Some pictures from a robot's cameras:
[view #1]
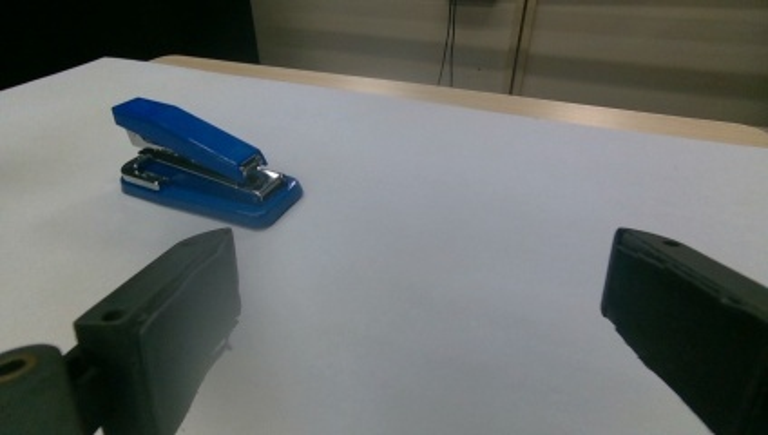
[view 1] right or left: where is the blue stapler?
Left

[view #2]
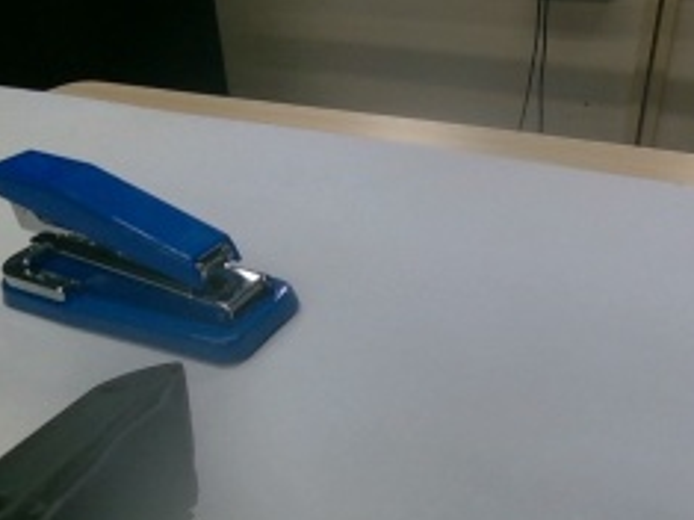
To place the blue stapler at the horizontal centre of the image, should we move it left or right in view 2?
Right

